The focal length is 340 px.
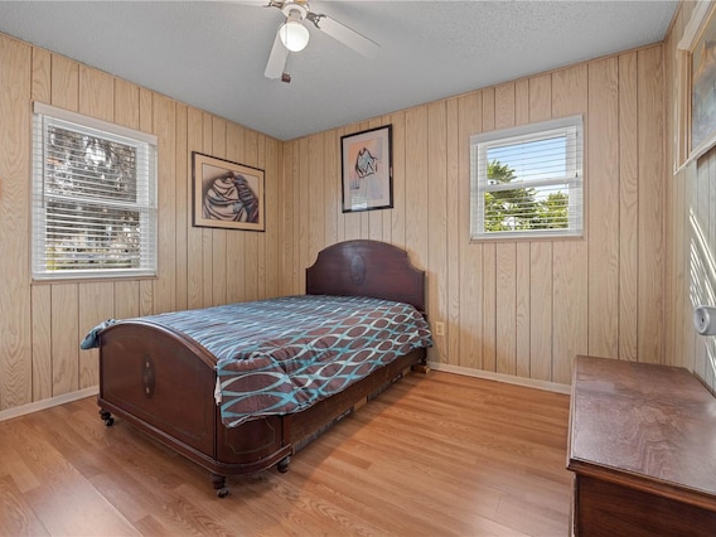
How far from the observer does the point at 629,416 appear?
3.92 ft

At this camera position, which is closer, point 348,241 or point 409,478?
point 409,478

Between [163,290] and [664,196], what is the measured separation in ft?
12.9

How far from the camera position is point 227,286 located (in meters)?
3.63

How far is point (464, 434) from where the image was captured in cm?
200

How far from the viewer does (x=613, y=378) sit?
158 cm

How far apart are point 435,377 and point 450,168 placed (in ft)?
6.10

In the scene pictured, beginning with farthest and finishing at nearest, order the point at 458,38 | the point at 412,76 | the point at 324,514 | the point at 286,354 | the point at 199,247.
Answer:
1. the point at 199,247
2. the point at 412,76
3. the point at 458,38
4. the point at 286,354
5. the point at 324,514

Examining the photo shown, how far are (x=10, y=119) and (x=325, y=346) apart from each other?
255cm

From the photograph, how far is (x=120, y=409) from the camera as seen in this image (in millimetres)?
1995

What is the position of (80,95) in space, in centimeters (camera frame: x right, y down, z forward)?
(-206, -129, 254)

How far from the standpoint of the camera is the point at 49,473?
1629 millimetres

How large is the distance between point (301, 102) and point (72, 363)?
2838mm

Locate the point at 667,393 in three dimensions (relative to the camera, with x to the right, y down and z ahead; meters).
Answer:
(1.25, 0.50, 1.38)

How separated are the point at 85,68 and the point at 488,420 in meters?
3.80

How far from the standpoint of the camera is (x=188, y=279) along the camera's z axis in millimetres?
3260

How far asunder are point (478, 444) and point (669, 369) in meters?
1.01

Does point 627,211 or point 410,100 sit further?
point 410,100

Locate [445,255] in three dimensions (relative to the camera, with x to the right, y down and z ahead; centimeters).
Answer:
(80, -12, 312)

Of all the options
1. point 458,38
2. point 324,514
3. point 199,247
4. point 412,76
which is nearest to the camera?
point 324,514

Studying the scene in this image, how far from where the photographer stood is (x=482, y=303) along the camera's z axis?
9.68ft

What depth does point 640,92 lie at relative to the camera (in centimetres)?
236

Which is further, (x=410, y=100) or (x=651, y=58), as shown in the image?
(x=410, y=100)
